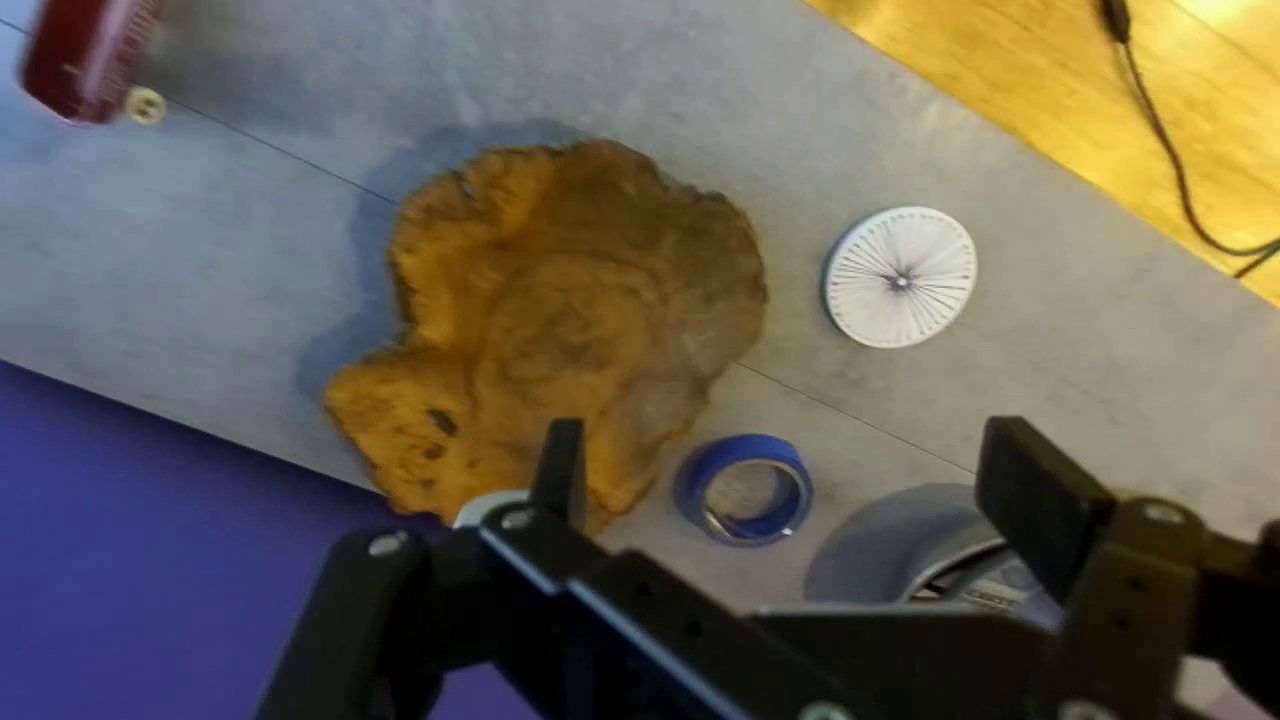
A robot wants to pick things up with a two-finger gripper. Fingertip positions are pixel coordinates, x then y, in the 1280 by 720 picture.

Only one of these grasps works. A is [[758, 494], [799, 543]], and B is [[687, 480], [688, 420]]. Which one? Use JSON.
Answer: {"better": "A", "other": "finger_hits_object"}

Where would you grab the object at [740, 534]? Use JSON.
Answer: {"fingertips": [[753, 475], [755, 417]]}

